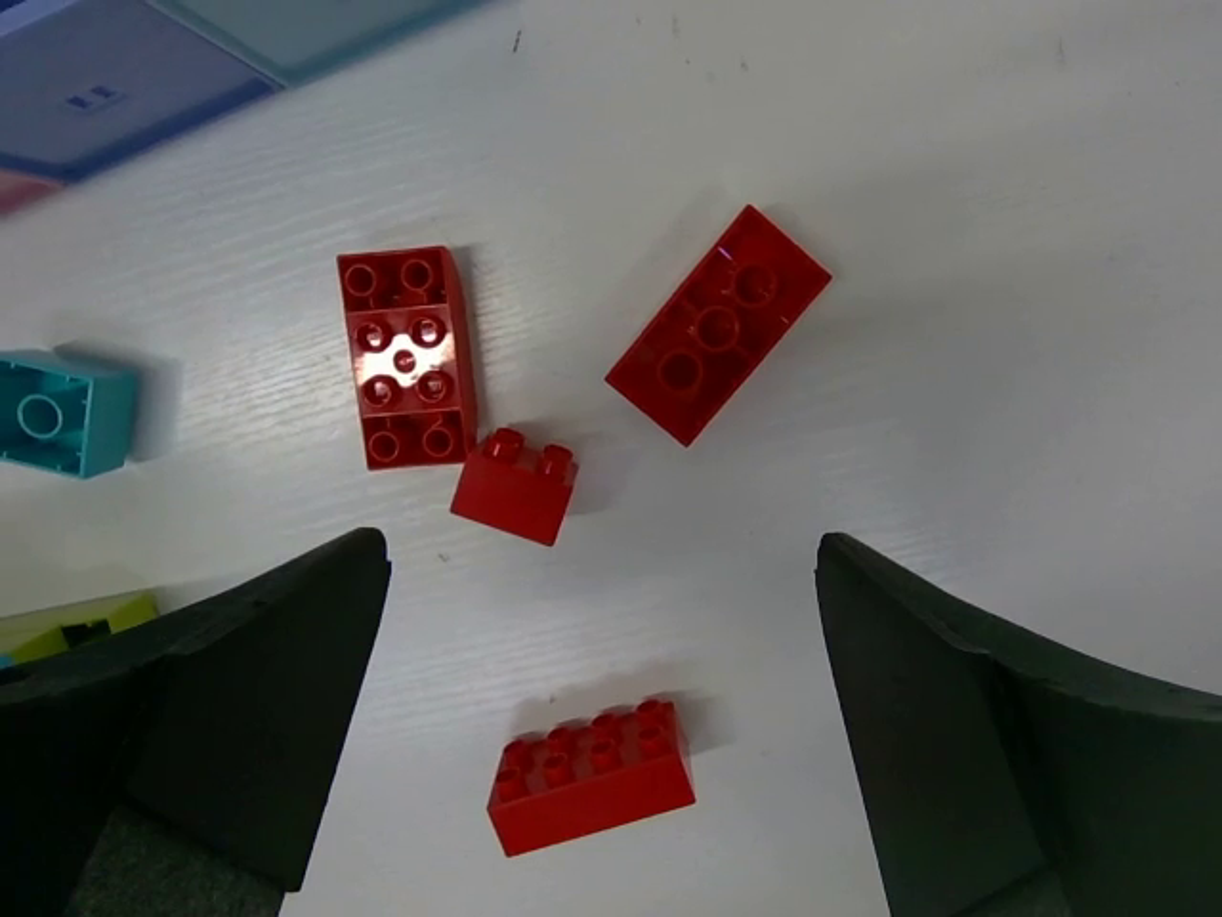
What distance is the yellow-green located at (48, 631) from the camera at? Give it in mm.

229 millimetres

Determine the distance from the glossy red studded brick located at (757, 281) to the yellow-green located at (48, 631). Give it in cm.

24.0 centimetres

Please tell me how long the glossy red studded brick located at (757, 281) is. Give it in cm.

6.2 centimetres

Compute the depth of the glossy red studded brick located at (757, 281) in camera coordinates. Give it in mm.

212 millimetres

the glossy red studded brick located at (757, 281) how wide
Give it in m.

0.031 metres

